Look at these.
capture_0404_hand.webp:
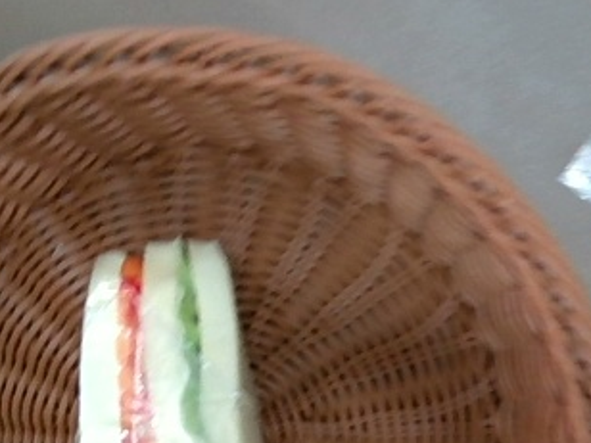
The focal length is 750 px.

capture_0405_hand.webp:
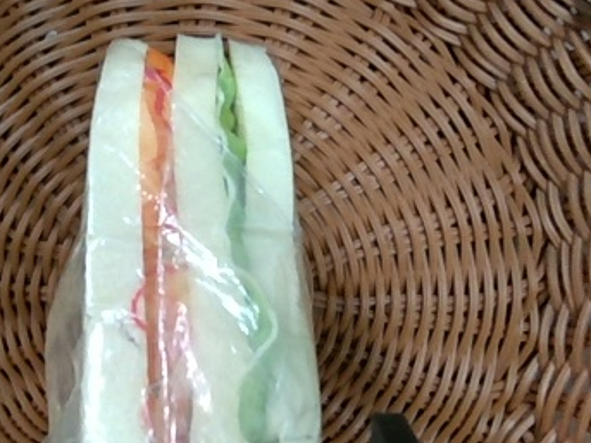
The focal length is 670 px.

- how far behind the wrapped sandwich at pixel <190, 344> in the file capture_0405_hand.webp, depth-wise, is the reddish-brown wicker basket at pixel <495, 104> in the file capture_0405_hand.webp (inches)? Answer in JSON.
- {"answer_in": 2.9}
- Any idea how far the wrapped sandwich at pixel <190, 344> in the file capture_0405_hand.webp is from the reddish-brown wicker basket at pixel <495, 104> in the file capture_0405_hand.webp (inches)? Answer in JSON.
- {"answer_in": 5.0}
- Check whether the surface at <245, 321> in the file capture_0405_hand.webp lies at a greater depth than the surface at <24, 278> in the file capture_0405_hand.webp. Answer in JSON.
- {"answer": false}
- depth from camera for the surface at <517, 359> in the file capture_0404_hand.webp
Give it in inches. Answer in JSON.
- {"answer_in": 9.9}
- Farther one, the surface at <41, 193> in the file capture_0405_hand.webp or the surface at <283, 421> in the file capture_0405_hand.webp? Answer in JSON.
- {"answer": "surface at <41, 193> in the file capture_0405_hand.webp"}
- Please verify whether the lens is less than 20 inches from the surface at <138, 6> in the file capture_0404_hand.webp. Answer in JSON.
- {"answer": true}
